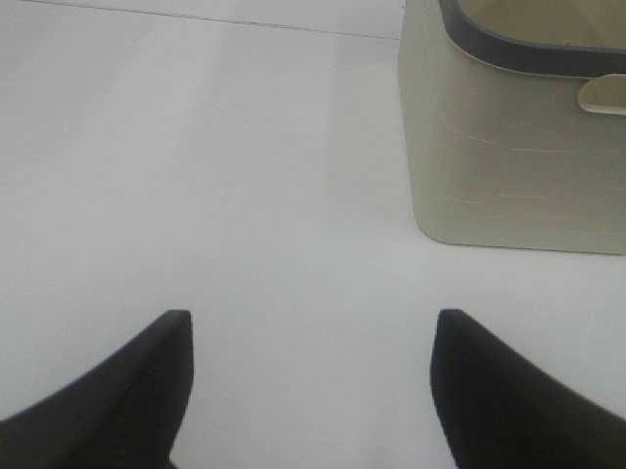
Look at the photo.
1. What's the range from the camera to pixel (240, 63)?
A: 24.4 inches B: 11.6 inches C: 51.3 inches D: 5.5 inches
A
2. Is pixel (22, 234) nearer than 8 inches to the camera or not?
A: Yes B: No
B
3. Compute the norm of the vector from pixel (347, 396) to pixel (18, 63).
A: 21.8 inches B: 14.8 inches
A
4. Quick one: depth of pixel (195, 296)?
A: 15.8 inches B: 9.3 inches
A
5. I want the one farther from the camera, pixel (79, 307) or pixel (134, 442).
A: pixel (134, 442) B: pixel (79, 307)
B
6. Say the depth of pixel (347, 396).
A: 6.5 inches B: 3.0 inches C: 13.9 inches
C
7. Depth of pixel (18, 63) from the viewer?
A: 23.6 inches B: 10.9 inches C: 111.9 inches D: 51.4 inches
A
